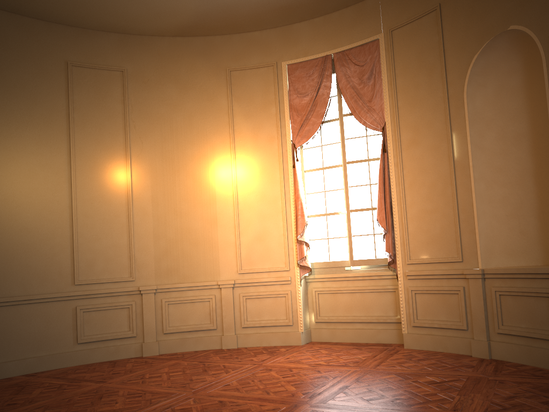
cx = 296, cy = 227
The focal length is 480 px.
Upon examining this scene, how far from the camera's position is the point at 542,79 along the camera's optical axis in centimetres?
465

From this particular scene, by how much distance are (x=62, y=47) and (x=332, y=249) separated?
4.29 meters

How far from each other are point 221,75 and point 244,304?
313 centimetres

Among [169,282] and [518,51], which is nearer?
[518,51]

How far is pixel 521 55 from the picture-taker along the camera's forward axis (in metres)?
4.73

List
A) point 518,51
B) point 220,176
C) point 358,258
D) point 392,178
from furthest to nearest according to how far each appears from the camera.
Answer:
1. point 220,176
2. point 358,258
3. point 392,178
4. point 518,51

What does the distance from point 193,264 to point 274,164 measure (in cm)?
171

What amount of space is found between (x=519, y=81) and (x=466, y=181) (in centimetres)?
114

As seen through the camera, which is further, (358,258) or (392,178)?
(358,258)

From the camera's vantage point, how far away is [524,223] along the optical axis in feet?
15.8

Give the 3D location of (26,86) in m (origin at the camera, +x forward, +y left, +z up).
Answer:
(5.72, 3.25, 1.70)

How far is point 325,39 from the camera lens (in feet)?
20.3

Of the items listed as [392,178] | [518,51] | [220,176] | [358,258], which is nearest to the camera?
[518,51]

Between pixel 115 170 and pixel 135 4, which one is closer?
pixel 135 4

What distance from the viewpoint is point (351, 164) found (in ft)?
20.0

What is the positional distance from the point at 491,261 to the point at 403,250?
101 cm

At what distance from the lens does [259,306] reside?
629 centimetres

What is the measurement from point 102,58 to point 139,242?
245cm

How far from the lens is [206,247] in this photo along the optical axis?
251 inches

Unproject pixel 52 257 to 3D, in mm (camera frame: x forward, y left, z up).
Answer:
(5721, 2932, -358)

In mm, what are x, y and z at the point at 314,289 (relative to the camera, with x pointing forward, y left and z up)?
(6356, -248, -828)

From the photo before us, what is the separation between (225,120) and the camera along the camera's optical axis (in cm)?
649

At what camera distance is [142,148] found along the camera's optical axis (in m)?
6.31
